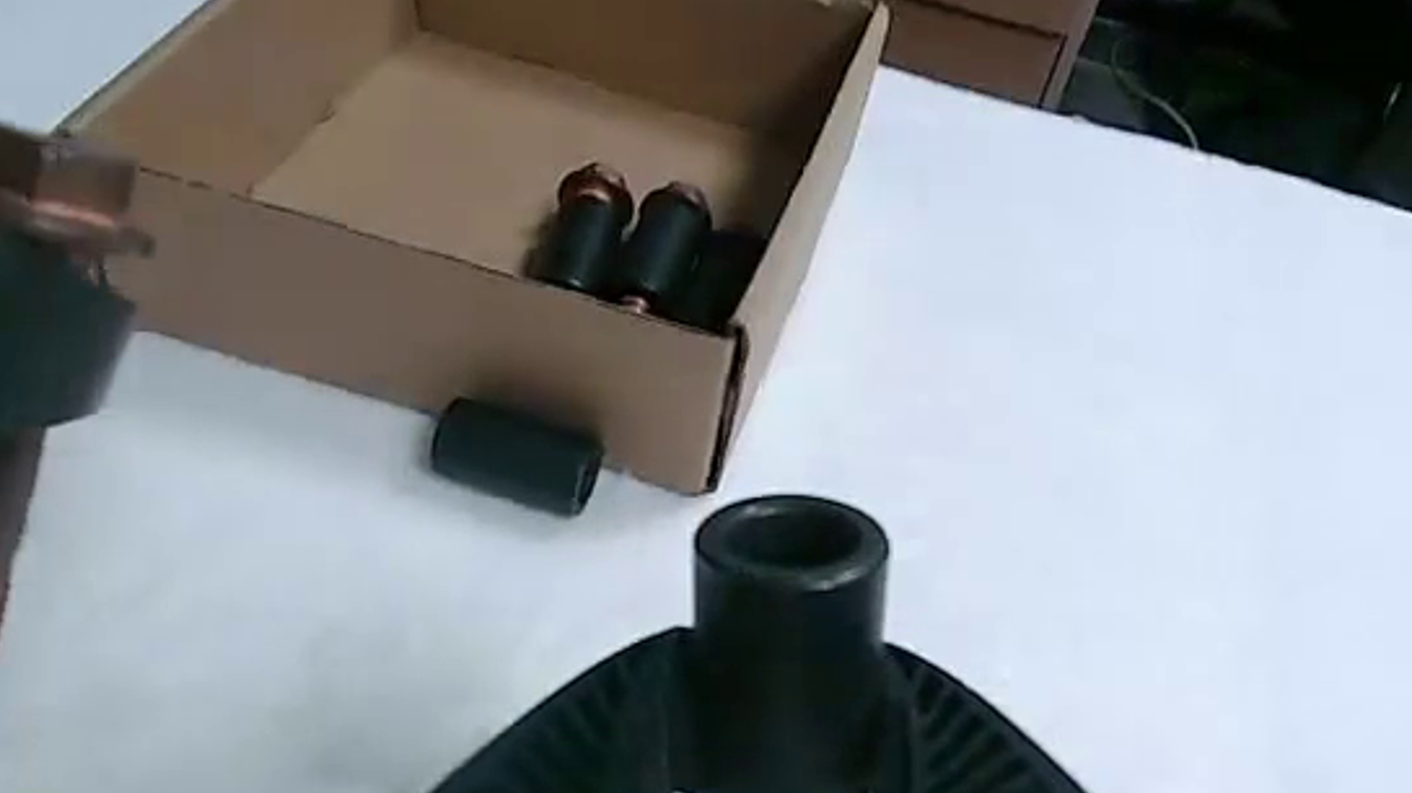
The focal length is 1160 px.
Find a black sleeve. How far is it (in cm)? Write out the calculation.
Location: (788, 680)
Edges: (685, 689), (897, 689)
Apparent size = 897 - 685 = 212 px
Actual size ≈ 2.3 cm
Distance from the camera = focal length × actual size / apparent size = 1160 × 2.3 / 212 = 12.6 cm
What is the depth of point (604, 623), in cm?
27.9
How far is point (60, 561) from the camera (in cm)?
25.9
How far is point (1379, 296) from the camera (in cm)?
38.0
